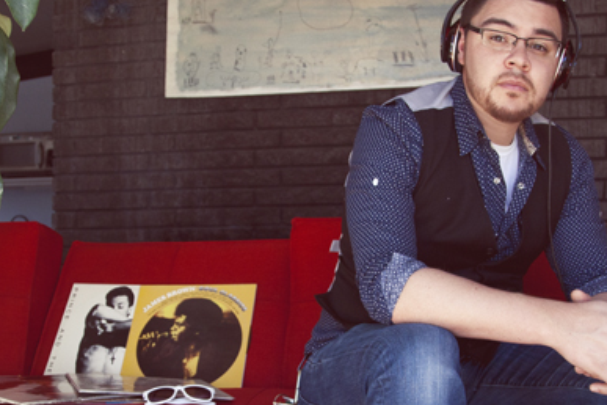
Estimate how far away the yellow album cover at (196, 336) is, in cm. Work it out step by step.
Edges: (126, 341), (249, 340)
True size ≈ 34.6 cm
Size in pixels = √((249 - 126)² + (341 - 340)²) = 123 px
Focal length ≈ 820 px
Depth = focal length · true size / size in pixels = 820 · 34.6 / 123 = 230.7 cm
